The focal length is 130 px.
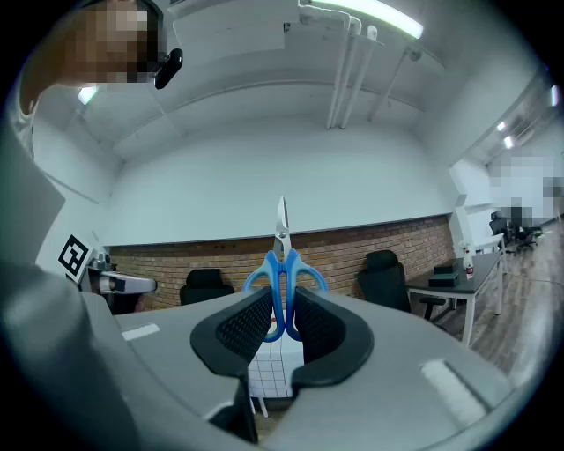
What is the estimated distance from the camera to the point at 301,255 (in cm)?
118.9

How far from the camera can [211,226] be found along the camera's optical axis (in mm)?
1136

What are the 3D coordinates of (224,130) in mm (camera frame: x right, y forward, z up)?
(-787, 1507, 1256)

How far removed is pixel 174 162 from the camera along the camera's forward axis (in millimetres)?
1398

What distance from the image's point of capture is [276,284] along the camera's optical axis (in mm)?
112

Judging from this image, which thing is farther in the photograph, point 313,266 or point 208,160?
point 208,160

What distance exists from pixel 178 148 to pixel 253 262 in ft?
6.269

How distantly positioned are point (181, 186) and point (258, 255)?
46.78 inches

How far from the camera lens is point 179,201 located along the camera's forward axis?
4.013 ft

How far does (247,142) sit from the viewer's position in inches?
55.90

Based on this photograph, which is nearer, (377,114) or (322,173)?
(322,173)

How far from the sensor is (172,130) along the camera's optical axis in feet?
4.618

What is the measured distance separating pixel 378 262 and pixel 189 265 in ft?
5.996

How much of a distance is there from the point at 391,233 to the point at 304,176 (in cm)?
113.3

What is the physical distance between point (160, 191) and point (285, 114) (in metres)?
1.923

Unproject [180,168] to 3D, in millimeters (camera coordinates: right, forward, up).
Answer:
(-1278, 1357, 685)

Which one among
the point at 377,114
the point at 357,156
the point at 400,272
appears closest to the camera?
the point at 400,272

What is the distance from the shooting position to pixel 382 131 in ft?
4.928

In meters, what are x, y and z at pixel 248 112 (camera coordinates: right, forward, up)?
(-0.450, 1.458, 1.497)

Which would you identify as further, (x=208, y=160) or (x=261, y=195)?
(x=208, y=160)

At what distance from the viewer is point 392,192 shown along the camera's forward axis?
1.206 metres

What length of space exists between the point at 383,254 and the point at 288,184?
111.7 centimetres

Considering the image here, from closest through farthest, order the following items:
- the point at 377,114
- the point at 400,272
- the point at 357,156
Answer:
the point at 400,272 → the point at 357,156 → the point at 377,114
